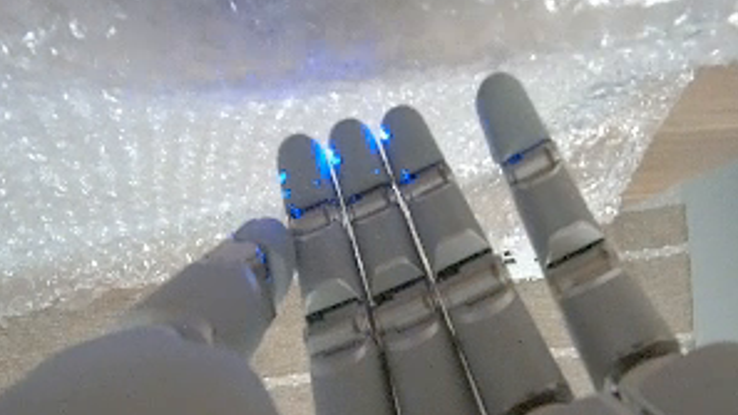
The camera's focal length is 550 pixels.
the surface at x=721, y=132 distance from viewpoint ... 36.1 cm
camera range to the surface at x=716, y=329 ... 139.6 cm
the surface at x=65, y=8/the surface at x=125, y=68 farther from lens ... the surface at x=125, y=68
distance camera to the surface at x=287, y=331 ... 60.9 cm
the surface at x=68, y=48 camera distance ... 15.9 cm
the surface at x=277, y=334 z-depth ... 60.7 cm
